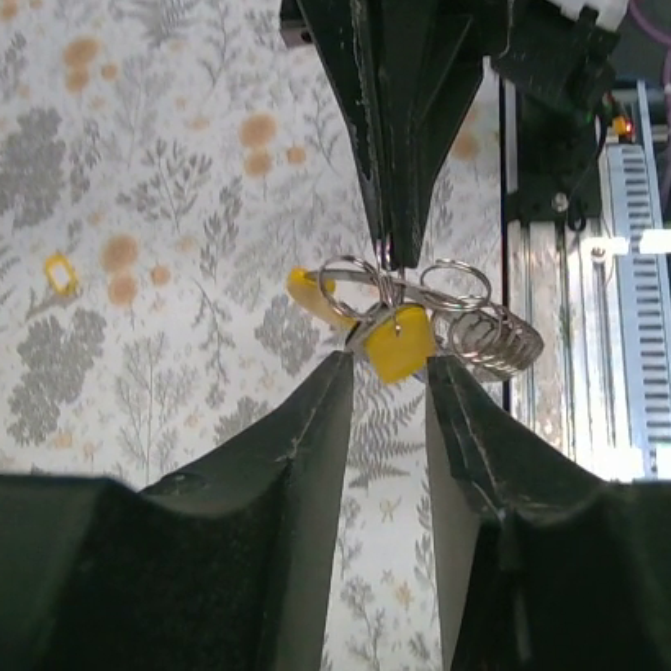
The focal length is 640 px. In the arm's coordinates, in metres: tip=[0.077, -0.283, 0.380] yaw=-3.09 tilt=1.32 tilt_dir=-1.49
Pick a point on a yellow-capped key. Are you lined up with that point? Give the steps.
Yellow-capped key: pixel (398, 347)
Spot straight below the gripper: (461, 519)
Offset right in the image ~ -0.002 m
Offset up in the image ~ 0.019 m
Image right, in the arm's axes = (cos(yaw), sin(yaw)) = (cos(-3.09), sin(-3.09)) = (-0.999, -0.052)
Image up, in the arm's axes = (-sin(yaw), cos(yaw)) = (0.052, -0.999)
Move = offset right * image right + offset up * image up = -0.002 * (-0.999, -0.052) + 0.019 * (0.052, -0.999) = (0.003, -0.019) m
New position = tip + move = (0.077, -0.283) + (0.003, -0.019) = (0.080, -0.302) m
Length of the move = sqrt(0.003**2 + (-0.019)**2) = 0.019 m
Lined up (within 0.02 m)? 0.019 < 0.02, so yes
